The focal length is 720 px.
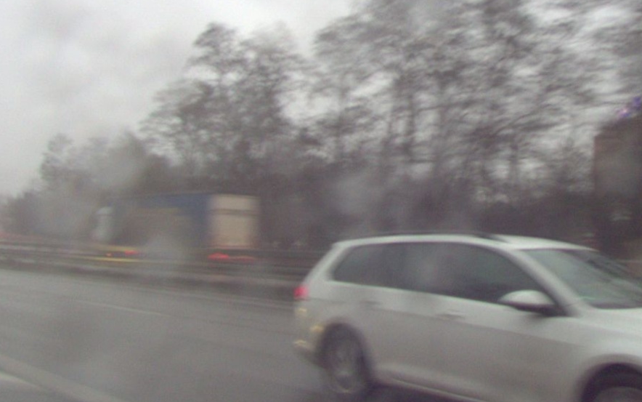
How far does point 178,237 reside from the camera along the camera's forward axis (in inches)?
1688

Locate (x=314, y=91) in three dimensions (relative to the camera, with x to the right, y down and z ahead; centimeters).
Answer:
(-42, -919, 6360)

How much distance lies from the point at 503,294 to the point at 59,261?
26804 millimetres

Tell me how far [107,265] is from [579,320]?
22.9 meters

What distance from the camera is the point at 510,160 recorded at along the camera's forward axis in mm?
35747

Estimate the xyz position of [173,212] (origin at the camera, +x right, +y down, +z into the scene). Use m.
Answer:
(-8.44, 0.68, 43.68)

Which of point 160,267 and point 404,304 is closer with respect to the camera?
point 404,304

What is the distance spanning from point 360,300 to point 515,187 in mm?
35753

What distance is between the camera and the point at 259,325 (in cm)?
1224

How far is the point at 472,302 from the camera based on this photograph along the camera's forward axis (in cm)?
548

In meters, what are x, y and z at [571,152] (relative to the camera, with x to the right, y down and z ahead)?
(15.04, -2.83, 42.04)

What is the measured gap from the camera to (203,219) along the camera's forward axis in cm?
4088

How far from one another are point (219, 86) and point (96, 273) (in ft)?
119

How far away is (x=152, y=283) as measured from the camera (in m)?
23.5

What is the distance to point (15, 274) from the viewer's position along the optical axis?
30.8m

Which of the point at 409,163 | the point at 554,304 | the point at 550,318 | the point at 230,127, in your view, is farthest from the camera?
the point at 230,127

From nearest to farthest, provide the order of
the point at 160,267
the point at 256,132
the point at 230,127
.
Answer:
the point at 160,267
the point at 256,132
the point at 230,127

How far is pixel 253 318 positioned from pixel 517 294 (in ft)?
26.2

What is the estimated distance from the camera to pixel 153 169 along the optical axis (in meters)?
76.5

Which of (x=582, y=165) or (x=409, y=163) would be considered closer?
(x=582, y=165)

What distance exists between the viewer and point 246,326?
1212 centimetres

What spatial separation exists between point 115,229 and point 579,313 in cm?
4719

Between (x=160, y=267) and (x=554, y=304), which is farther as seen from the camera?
(x=160, y=267)
